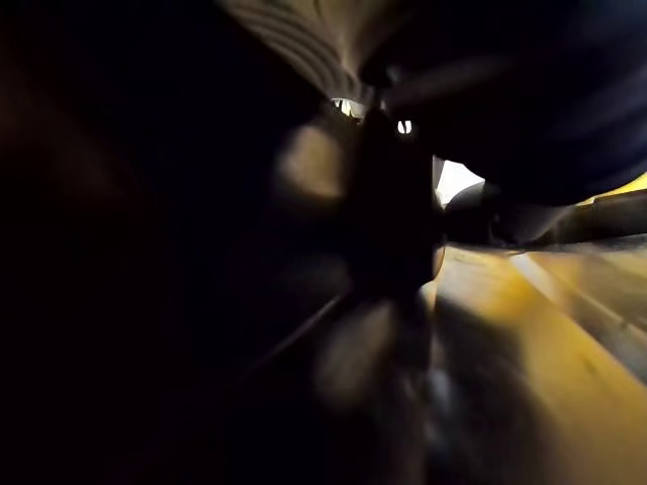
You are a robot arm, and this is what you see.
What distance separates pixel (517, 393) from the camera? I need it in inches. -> Roughly 2.8 in.
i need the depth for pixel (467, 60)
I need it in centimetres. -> Around 6.1 cm.
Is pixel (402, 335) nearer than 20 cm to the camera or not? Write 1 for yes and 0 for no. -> 1
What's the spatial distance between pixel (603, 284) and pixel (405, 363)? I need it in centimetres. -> It's about 8.1 cm.
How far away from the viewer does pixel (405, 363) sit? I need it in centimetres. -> I'd estimate 7.7 cm.
